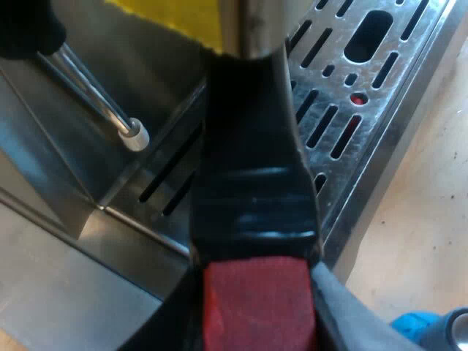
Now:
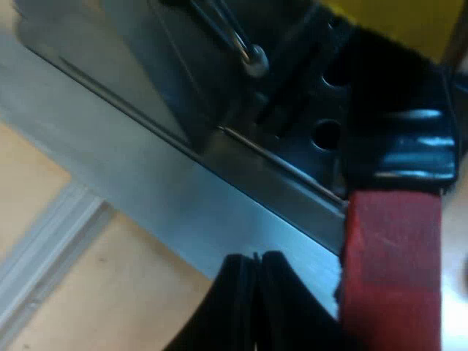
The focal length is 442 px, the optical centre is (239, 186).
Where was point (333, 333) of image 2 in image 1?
on the gripper
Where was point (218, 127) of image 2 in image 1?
[98, 207]
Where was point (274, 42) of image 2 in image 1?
[160, 120]
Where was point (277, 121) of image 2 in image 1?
[164, 198]
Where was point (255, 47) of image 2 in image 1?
[132, 120]
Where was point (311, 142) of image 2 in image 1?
hidden
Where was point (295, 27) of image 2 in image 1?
[182, 107]
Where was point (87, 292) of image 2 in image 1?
out of view
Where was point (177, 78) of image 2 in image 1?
[38, 149]
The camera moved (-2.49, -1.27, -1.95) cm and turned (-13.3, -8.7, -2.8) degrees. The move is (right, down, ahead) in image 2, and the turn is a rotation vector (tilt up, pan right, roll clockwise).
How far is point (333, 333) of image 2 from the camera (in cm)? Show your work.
In image 1: it moves with the camera, so can't triangulate
Depth by eye ≈ 7.6 cm
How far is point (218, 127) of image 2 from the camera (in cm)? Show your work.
In image 1: (98, 207)
Lens distortion: small
Without the rotation = (98, 207) rotated by (13.3, 8.7, 2.8) degrees = (169, 99)
Shift in x = 169 - 218 = -49 px
Pixels from centre = 169 - 239 = -70 px
Depth = (focal length × move right - pixels from centre × move ahead) / shift = (442 × (-2.49) - (-70) × (-1.95)) / (-49) = (-1100.58 - 136.5) / (-49) = -1237.08 / (-49) = 25.2 cm
